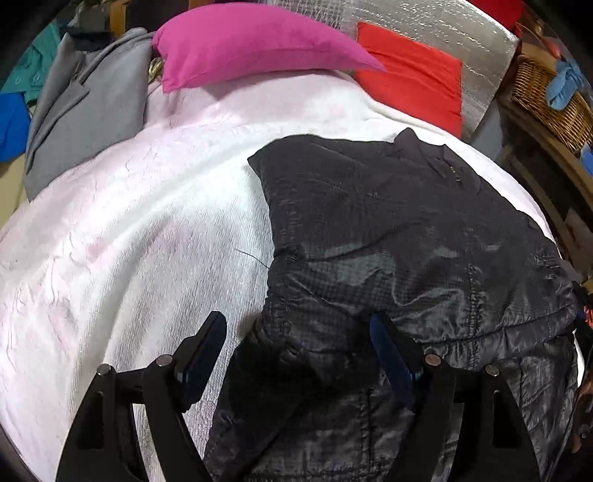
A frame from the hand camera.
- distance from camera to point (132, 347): 11 cm
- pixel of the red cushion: (411, 74)
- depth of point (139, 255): 14 cm
